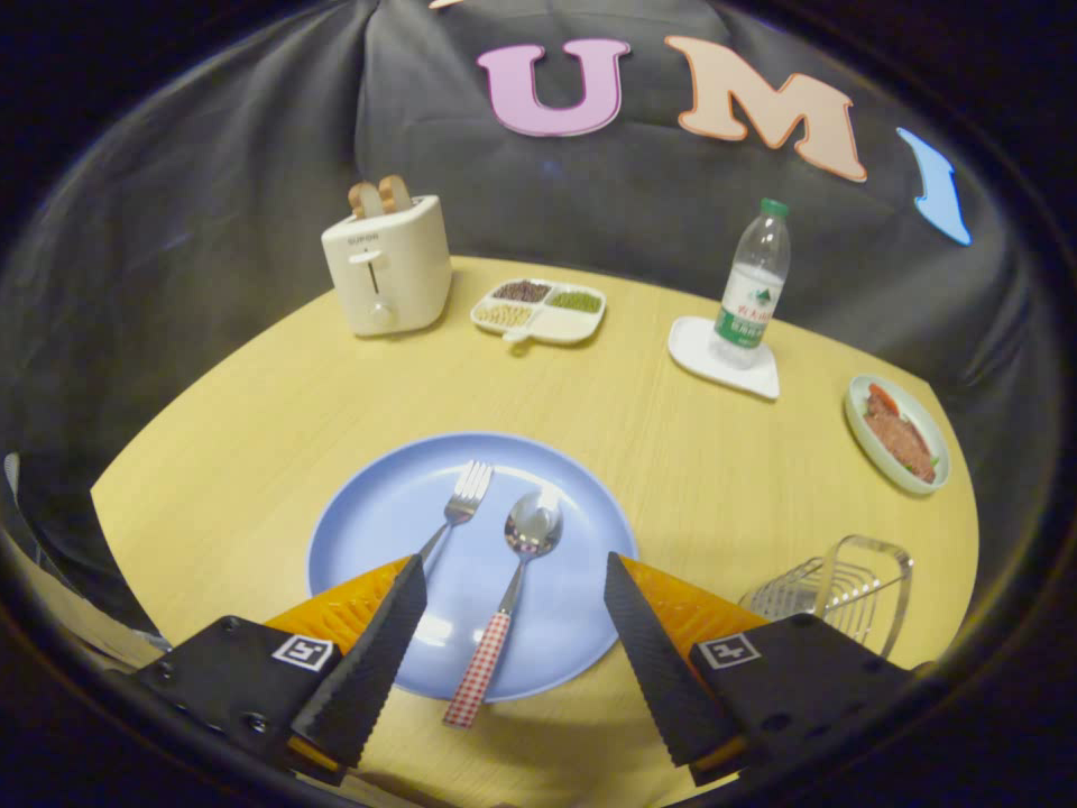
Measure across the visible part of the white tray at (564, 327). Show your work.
Physical size ≈ 16.9 cm
Edge pixels: (472, 309), (604, 312)
Size in the image = √((604 − 472)² + (312 − 309)²) = 132 px
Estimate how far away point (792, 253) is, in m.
0.422
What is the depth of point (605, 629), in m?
0.175
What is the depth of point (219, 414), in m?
0.338
